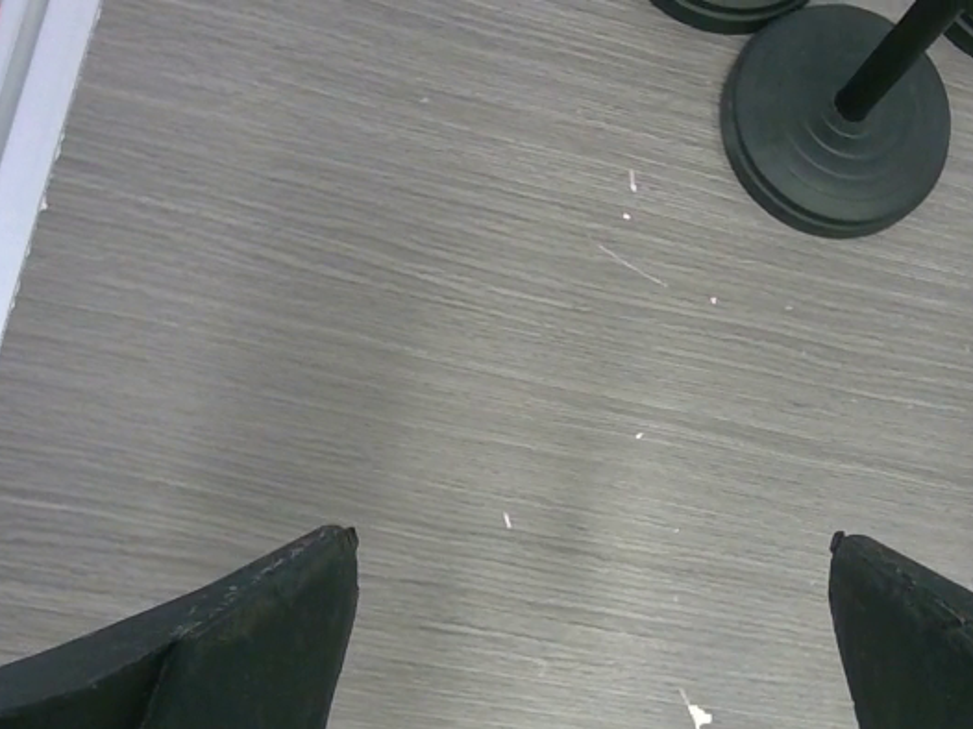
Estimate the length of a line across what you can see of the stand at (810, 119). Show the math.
True span ≈ 11.1 cm
Opposite edges: (722, 119), (949, 119)
Span in pixels = 949 - 722 = 227 px
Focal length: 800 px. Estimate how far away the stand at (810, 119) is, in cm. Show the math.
Distance = focal length · true span / span in pixels = 800 · 11.1 / 227 = 39.1 cm
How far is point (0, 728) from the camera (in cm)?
6.2
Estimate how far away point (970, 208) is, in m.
0.393
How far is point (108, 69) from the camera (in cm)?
34.1
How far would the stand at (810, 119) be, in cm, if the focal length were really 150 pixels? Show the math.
Distance = focal length · true span / span in pixels = 150 · 11.1 / 227 = 7.3 cm
